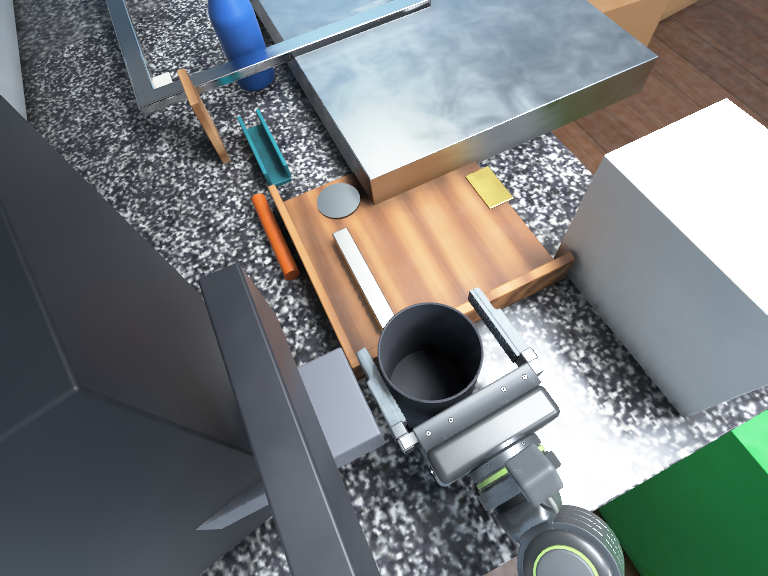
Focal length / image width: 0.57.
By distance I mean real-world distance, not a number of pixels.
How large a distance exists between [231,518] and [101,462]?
0.198 meters

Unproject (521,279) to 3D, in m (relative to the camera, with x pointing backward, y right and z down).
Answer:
(-0.496, 0.153, -0.009)

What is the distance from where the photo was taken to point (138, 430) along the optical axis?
0.181 meters

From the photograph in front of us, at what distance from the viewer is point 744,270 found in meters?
0.335

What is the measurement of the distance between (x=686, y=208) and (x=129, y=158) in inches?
29.25

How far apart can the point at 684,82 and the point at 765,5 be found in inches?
28.08

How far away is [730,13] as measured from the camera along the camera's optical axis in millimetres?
2116

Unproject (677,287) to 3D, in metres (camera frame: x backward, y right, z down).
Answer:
(-0.386, 0.255, 0.000)

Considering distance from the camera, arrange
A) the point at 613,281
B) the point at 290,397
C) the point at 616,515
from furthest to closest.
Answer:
the point at 616,515 → the point at 613,281 → the point at 290,397

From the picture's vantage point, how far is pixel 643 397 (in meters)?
0.471

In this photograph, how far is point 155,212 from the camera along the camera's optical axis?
2.113 feet

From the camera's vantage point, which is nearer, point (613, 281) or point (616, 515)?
point (613, 281)

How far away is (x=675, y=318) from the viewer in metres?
0.405

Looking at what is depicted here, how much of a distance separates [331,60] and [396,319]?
0.474m

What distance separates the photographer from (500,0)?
71.1cm

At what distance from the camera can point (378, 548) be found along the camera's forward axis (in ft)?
1.401

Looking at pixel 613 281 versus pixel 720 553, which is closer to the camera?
pixel 613 281

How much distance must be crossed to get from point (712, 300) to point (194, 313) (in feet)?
1.503

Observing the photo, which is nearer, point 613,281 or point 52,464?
point 52,464

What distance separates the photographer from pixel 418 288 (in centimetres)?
54.4

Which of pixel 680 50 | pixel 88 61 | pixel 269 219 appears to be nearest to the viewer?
pixel 269 219

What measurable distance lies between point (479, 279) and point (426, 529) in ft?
0.916

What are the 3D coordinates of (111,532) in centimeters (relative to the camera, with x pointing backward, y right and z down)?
(-23.4, -14.3, 12.9)
